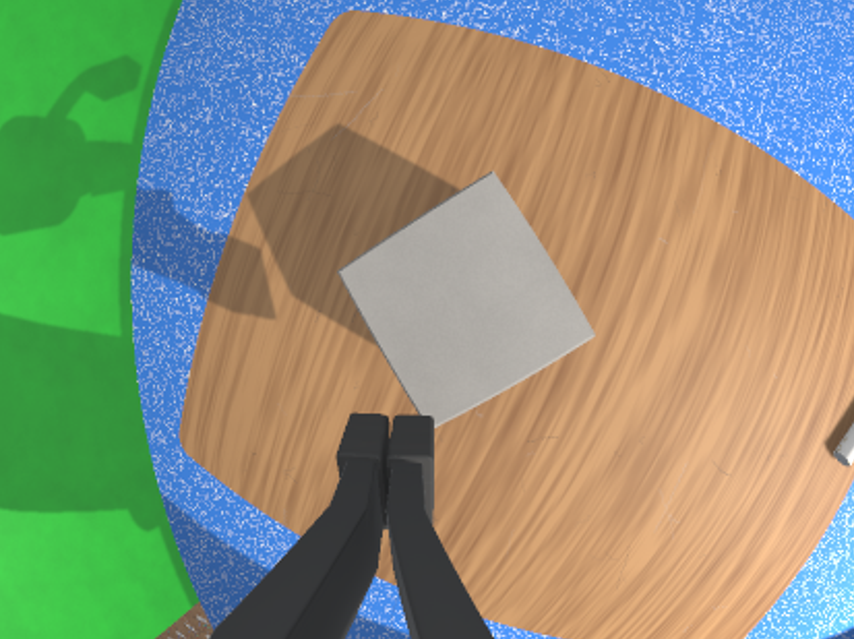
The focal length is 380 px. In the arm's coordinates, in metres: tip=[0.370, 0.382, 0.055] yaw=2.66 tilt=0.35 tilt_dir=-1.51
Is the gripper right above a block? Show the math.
Block: pixel (466, 300)
Spot straight below the gripper: (437, 394)
Gap right in the picture ≈ 0.016 m
Gap up in the picture ≈ 0.039 m
Picture right, in the arm's axes = (cos(yaw), sin(yaw)) = (cos(2.66), sin(2.66)) = (-0.886, 0.463)
Picture up, in the arm's axes = (-sin(yaw), cos(yaw)) = (-0.463, -0.886)
Move = gap right × picture right + gap up × picture up = 0.016 × (-0.886, 0.463) + 0.039 × (-0.463, -0.886) = (-0.032, -0.027) m
Goal = tip + move = (0.370, 0.382) + (-0.032, -0.027) = (0.338, 0.355) m
Length of the move = √((-0.032)² + (-0.027)²) = 0.042 m
Lined up (within 0.02 m)? 0.042 ≥ 0.02, so no
